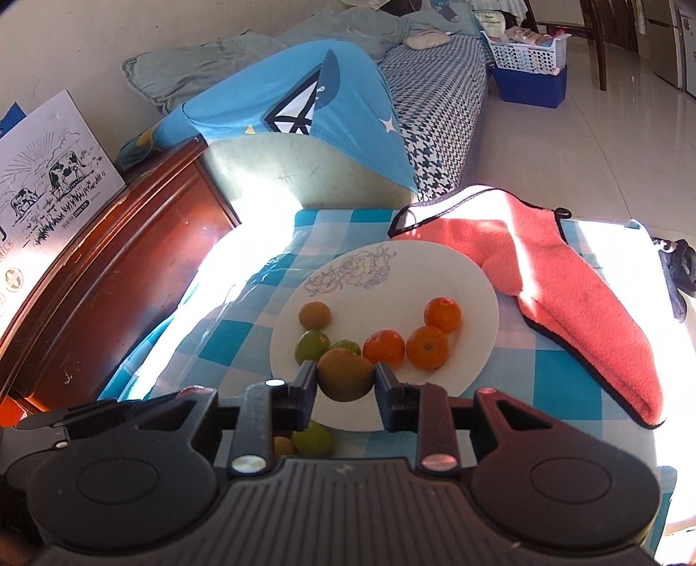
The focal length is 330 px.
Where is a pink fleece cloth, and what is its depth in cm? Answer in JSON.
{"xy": [513, 240], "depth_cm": 25.8}
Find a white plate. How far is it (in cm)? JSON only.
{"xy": [375, 288], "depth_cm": 32.4}
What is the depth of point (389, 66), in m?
1.006
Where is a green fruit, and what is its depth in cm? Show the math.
Position in the image: (315, 342)
Edge pixels: (297, 362), (323, 333)
Apparent size = sqrt((323 - 297)^2 + (362 - 333)^2) = 39 px
Real size: about 3.5 cm
Distance from the camera = focal length * real size / apparent size = 330 * 3.5 / 39 = 29.6 cm
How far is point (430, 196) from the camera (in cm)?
50.2
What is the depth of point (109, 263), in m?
0.351
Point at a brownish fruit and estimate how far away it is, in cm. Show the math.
Position in the image: (344, 378)
Edge pixels: (344, 349), (346, 401)
Apparent size = sqrt((346 - 344)^2 + (401 - 349)^2) = 52 px
Real size: about 2.3 cm
Distance from the camera = focal length * real size / apparent size = 330 * 2.3 / 52 = 14.6 cm
